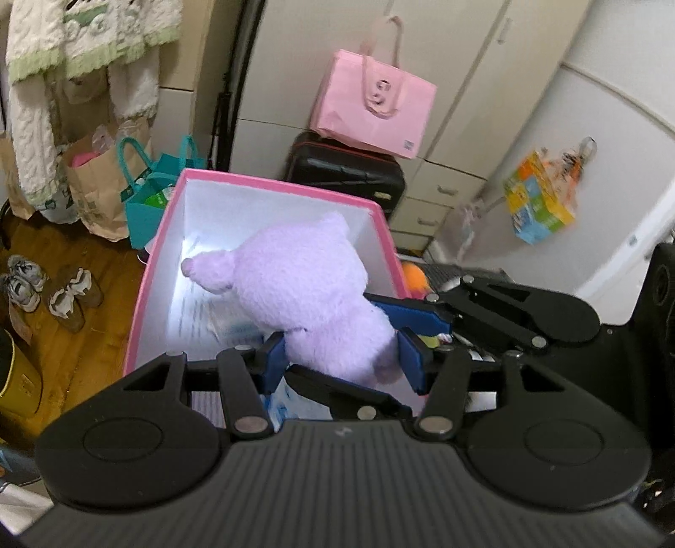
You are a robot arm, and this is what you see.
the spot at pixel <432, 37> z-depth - 29.8 in
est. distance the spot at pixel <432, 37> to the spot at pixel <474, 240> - 34.1 in
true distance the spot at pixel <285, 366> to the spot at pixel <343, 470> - 3.5 in
